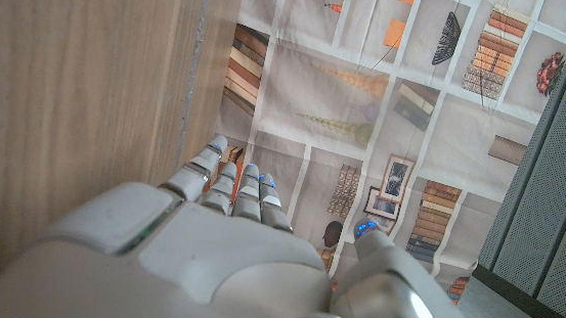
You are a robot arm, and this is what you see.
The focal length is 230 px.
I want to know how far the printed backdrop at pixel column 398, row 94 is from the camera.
60.6 cm
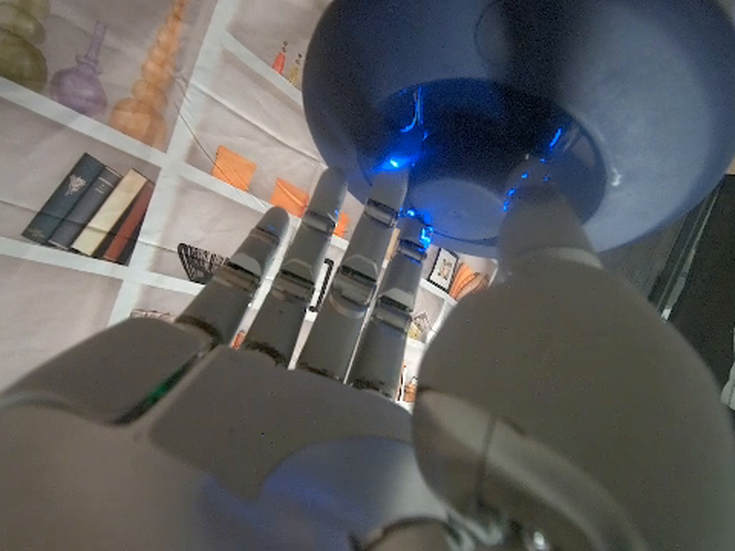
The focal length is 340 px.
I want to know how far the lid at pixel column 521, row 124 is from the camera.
11.6 cm
